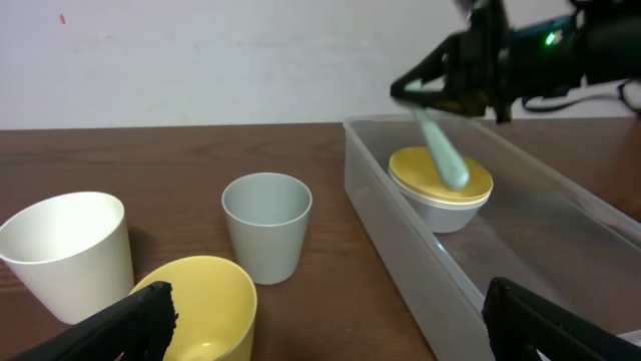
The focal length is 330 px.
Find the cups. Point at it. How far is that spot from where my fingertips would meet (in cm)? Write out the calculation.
Where the fingertips would meet: pixel (319, 296), depth ~ 9.5 cm
Cups: pixel (265, 226), depth ~ 25.2 cm
Ahead = object depth - fingertip depth = 25.2 - 9.5 = 15.7 cm
Right of the fingertips ~ -4.3 cm
Down from the fingertips ~ 0.1 cm
Distance = sqrt(ahead**2 + right**2 + down**2) = sqrt(15.7**2 + (-4.3)**2 + 0.1**2) = 16.3 cm
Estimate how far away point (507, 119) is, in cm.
28.6
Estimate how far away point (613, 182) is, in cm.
53.3
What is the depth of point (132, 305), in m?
0.077
